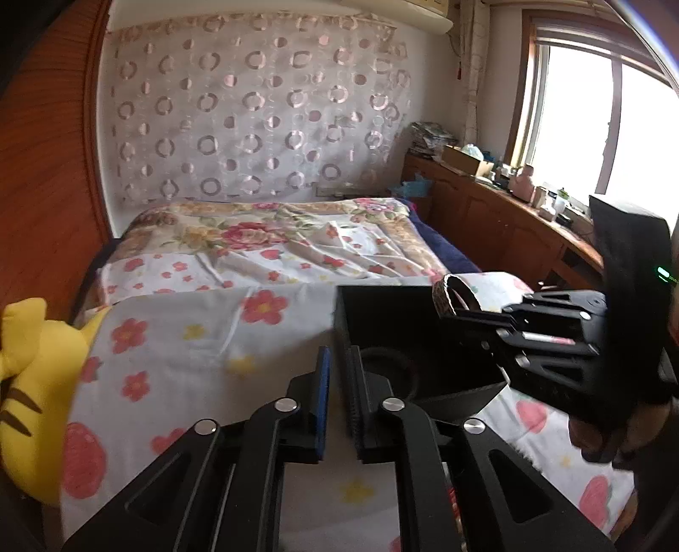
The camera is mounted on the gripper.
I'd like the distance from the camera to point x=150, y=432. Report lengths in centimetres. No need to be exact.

15cm

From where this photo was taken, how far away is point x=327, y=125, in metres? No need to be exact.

1.65m

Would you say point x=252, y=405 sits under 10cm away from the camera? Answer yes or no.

no

